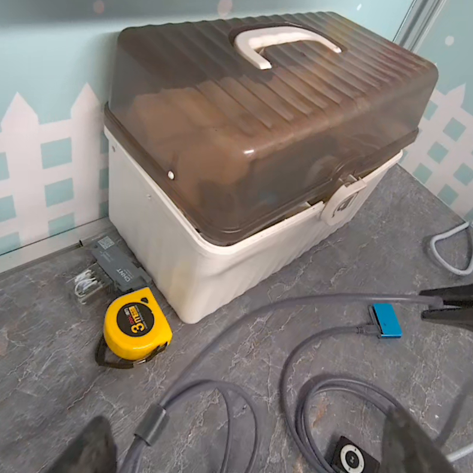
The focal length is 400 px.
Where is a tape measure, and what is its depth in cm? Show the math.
Position in the image: (136, 329)
Opposite edges: (112, 302), (143, 361)
Size in pixels = √((143 - 112)² + (361 - 302)²) = 67 px
Real size ≈ 5.9 cm
Depth = focal length × real size / size in pixels = 400 × 5.9 / 67 = 35.2 cm
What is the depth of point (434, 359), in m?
0.483
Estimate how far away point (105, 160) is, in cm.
44.7
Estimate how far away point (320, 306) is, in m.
0.485
